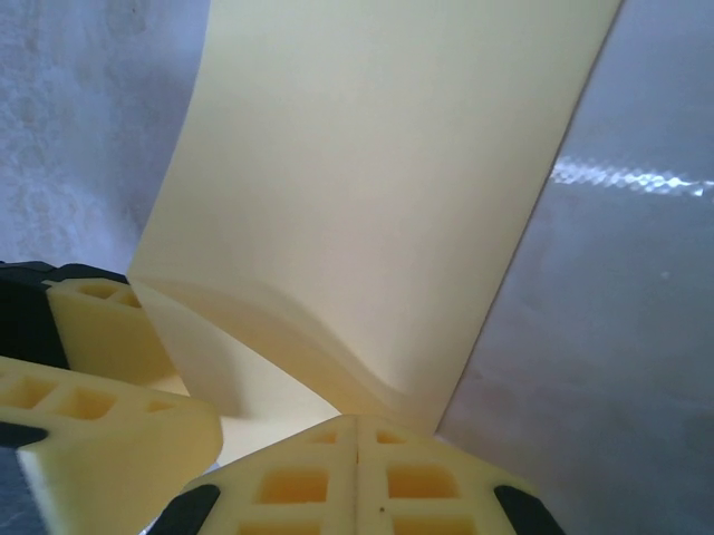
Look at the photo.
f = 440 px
Q: What distance is the point at (229,86) from the camera at? (Unit: cm) No need to be exact. Reply in plain English.
A: 12 cm from the camera.
Q: Estimate how far the point at (373,271) lies from the point at (230,212) in the physical scene. (Unit: cm) No need to be exact. Reply in plain English.
A: Approximately 6 cm.
Q: Which one is more in the foreground, the point at (573,29) or the point at (230,212)? Reply in plain English.
A: It looks like the point at (573,29) is nearer.
Q: Which is the closer of the two, the point at (499,50) or the point at (373,271)? Reply in plain English.
A: It's the point at (499,50).
Q: The point at (449,410) is how far from the camera? (Unit: cm) No need to be exact. Reply in plain English.
A: The depth is 9 cm.
Q: So how far away from us is the point at (100,93) in this picture? (Unit: cm) No need to be exact. Reply in plain English.
A: I'd estimate 19 cm.
